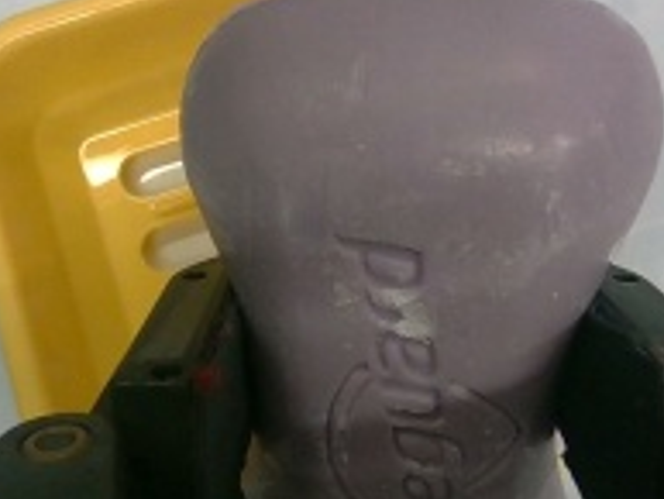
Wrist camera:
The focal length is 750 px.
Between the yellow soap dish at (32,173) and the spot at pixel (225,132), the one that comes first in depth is the spot at pixel (225,132).
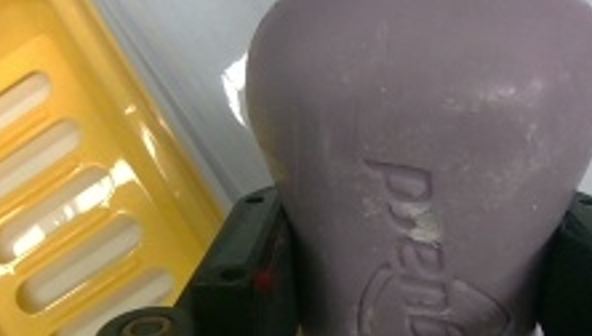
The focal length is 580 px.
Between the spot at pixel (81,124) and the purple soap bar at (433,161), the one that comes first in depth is the purple soap bar at (433,161).
